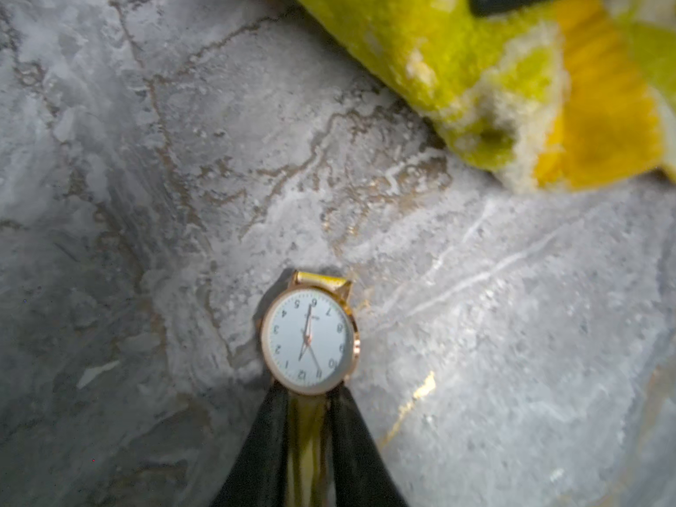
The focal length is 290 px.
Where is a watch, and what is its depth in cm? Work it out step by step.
Position in the image: (308, 325)
Endpoints: (260, 333), (358, 333)
Size in pixels = 358 - 260 = 98 px
Physical size ≈ 2.9 cm
Distance = focal length * physical size / size in pixels = 290 * 2.9 / 98 = 8.6 cm
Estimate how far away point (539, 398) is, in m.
0.091
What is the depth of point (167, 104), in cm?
10.1
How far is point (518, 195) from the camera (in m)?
0.095
